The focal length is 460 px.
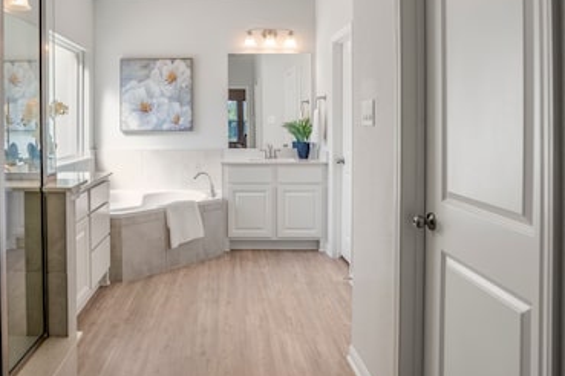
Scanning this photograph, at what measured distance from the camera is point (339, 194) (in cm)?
457

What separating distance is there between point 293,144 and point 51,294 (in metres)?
3.60

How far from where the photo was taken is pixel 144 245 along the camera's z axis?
3836 millimetres

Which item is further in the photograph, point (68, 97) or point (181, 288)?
point (68, 97)

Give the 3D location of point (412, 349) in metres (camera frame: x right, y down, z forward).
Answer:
(0.48, 0.61, 1.97)

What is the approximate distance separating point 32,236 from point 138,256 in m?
2.36

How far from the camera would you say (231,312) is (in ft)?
10.7

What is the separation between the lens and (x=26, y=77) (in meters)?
1.46

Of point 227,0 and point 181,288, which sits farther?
point 227,0

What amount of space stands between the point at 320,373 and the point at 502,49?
1.83 meters

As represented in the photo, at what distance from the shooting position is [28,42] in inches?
57.1

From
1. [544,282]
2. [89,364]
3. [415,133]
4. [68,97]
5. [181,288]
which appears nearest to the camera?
[544,282]

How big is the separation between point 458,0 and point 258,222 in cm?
338

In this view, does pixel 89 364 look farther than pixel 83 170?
No

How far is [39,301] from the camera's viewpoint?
1.56 m

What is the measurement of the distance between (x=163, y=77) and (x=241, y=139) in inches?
43.0

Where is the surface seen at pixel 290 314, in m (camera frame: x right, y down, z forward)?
(0.03, 0.84, 3.29)

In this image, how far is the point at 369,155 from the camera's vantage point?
227cm

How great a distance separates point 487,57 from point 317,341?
1.99m

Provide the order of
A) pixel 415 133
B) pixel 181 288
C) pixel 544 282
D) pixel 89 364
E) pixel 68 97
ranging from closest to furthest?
pixel 544 282 < pixel 415 133 < pixel 89 364 < pixel 181 288 < pixel 68 97

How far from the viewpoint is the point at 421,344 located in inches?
77.4

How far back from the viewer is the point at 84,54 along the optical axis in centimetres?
451

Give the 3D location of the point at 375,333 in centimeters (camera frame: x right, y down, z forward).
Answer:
(40, 65, 227)
